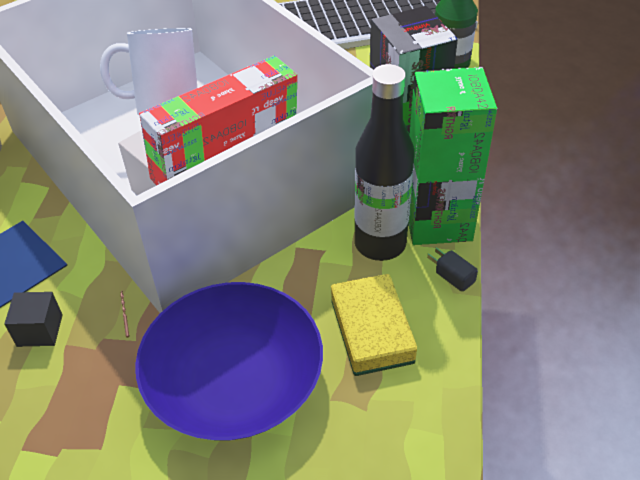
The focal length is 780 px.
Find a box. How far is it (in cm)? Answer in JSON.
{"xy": [449, 153], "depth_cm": 78.7}
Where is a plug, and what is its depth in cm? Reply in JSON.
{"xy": [455, 269], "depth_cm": 83.1}
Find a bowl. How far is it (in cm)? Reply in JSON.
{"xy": [229, 361], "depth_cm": 78.4}
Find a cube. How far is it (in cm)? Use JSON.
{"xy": [33, 319], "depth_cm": 78.0}
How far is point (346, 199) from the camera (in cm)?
91.0
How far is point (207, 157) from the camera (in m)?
0.823
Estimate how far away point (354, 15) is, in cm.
118.0
